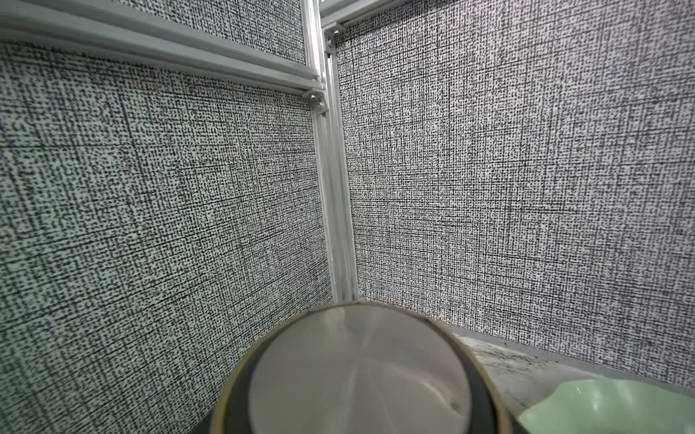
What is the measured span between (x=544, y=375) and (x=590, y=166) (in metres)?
0.244

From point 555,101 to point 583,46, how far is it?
0.173 ft

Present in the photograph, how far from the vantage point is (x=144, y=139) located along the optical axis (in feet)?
0.788

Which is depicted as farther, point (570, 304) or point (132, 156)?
point (570, 304)

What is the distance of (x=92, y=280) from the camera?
0.706ft

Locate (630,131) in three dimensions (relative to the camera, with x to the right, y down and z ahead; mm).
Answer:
(300, -92, 264)

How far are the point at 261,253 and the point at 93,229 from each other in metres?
0.179

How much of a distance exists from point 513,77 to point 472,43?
6.6 centimetres

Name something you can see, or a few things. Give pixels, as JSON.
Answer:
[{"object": "silver lid", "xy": [357, 375]}]

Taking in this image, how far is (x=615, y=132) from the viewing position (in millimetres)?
270

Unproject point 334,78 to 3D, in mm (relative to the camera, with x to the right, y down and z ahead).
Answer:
(-35, -229, 414)

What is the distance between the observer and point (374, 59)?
0.378 meters

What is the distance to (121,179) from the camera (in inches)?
8.96

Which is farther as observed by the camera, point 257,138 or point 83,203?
point 257,138

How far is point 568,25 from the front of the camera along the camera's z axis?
0.267 metres

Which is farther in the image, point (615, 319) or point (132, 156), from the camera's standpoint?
point (615, 319)

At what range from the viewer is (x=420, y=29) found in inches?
13.27

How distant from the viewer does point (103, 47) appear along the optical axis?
0.201 m
